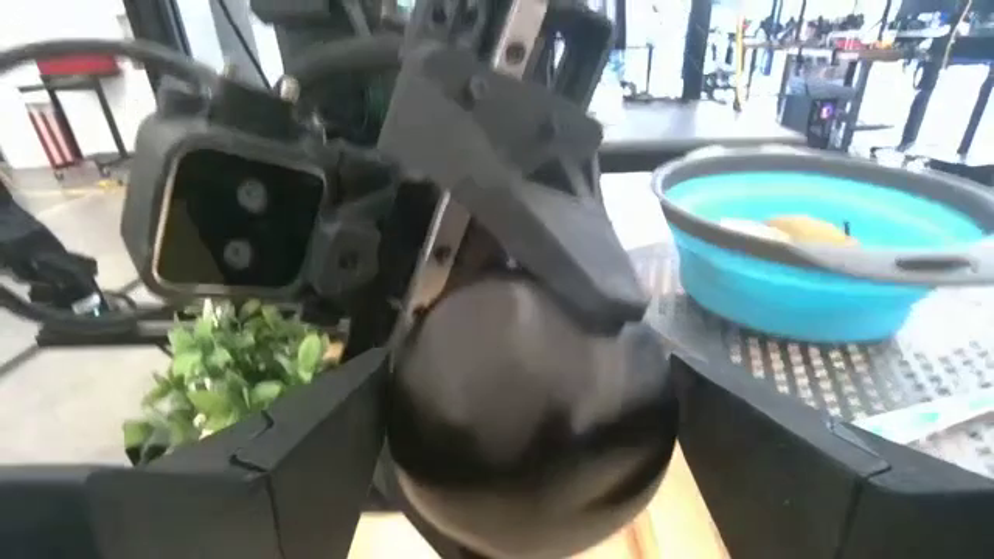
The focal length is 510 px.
jaw tip to the dark purple-black ball @ (530, 407) distance: 1.2 inches
